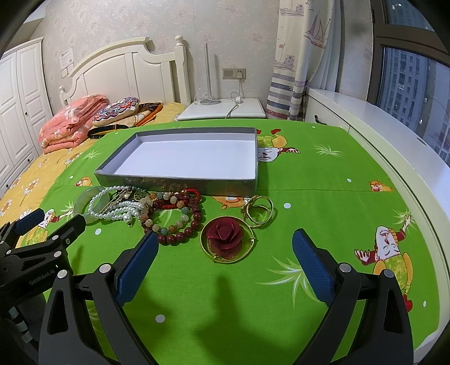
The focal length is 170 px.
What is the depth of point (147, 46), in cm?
93.4
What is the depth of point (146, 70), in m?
1.049
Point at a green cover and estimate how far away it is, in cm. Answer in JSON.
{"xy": [255, 309], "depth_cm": 13.2}
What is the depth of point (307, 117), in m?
0.761
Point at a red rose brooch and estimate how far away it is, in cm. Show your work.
Location: (225, 233)
Opposite edges: (216, 254), (234, 219)
Span in pixels = √((234 − 216)² + (254 − 219)²) = 39 px
Physical span ≈ 4.4 cm
Depth = focal length × physical span ÷ span in pixels = 170 × 4.4 ÷ 39 = 19.2 cm
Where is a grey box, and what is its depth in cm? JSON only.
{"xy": [211, 160], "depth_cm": 31.4}
